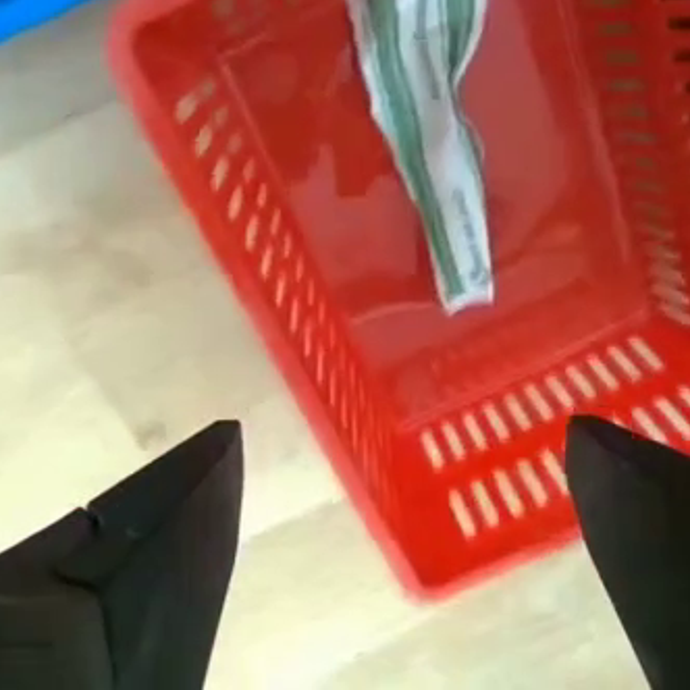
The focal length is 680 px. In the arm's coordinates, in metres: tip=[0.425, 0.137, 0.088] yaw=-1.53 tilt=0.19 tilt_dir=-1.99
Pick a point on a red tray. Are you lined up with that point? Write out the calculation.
Red tray: at (292, 337)
Spot straight below the gripper: (322, 264)
Error right in the image ≈ -0.014 m
Error up in the image ≈ 0.002 m
Image right, in the arm's axes = (cos(yaw), sin(yaw)) = (cos(-1.53), sin(-1.53)) = (0.041, -0.999)
Image up, in the arm's axes = (-sin(yaw), cos(yaw)) = (0.999, 0.041)
Move = error right * image right + error up * image up = -0.014 * (0.041, -0.999) + 0.002 * (0.999, 0.041) = (0.001, 0.014) m
New position = tip + move = (0.425, 0.137) + (0.001, 0.014) = (0.426, 0.151) m
Distance to move = sqrt(0.001^2 + 0.014^2) = 0.014 m
Lined up (within 0.02 m)? 0.014 < 0.02, so yes
